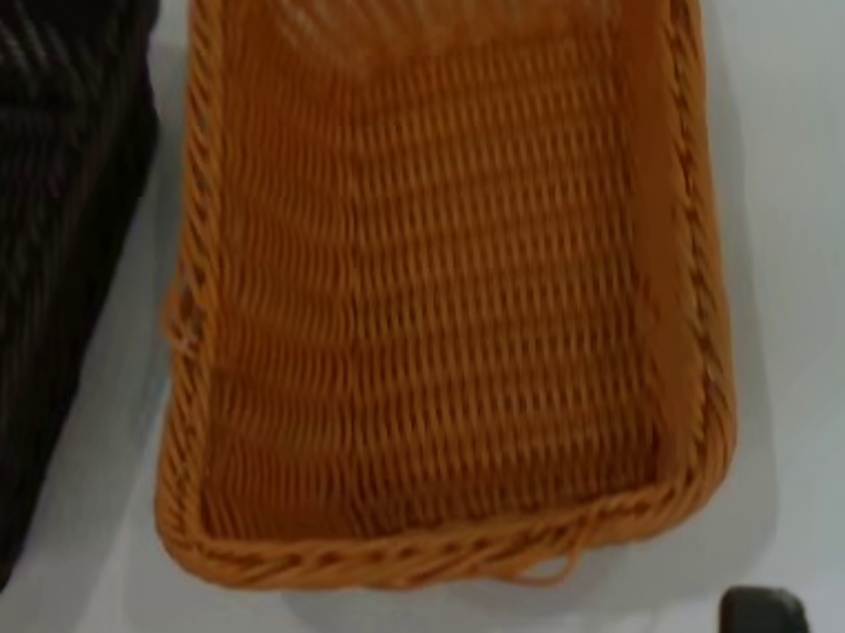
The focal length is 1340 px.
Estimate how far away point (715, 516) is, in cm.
50.7
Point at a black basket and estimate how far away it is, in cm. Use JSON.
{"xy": [43, 125], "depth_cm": 63.4}
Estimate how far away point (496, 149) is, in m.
0.584
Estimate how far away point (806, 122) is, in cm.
57.1
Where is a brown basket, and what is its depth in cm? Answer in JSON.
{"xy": [450, 313], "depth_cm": 55.4}
